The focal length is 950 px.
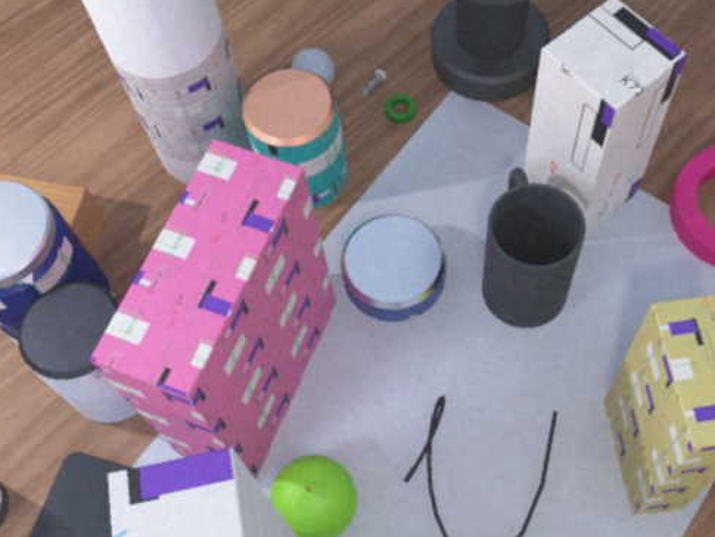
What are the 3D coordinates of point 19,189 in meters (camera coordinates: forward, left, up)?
(0.697, 0.242, 0.057)

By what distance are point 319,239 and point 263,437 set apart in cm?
15.4

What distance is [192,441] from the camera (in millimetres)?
665

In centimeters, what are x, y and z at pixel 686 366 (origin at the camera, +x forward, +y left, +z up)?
(54.4, -19.0, -5.7)

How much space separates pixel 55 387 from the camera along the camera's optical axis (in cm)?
68.8

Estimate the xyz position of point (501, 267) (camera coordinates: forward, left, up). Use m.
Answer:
(0.689, -0.105, 0.001)

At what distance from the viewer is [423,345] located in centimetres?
76.6

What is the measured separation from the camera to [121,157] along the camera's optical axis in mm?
868

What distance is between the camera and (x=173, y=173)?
846 millimetres

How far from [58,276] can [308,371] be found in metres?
0.203

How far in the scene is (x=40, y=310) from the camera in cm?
68.4

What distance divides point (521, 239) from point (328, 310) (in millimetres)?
167

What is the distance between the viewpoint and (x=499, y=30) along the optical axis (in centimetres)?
80.3

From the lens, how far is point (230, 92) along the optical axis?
30.30 inches

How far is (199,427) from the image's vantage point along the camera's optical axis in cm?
60.5
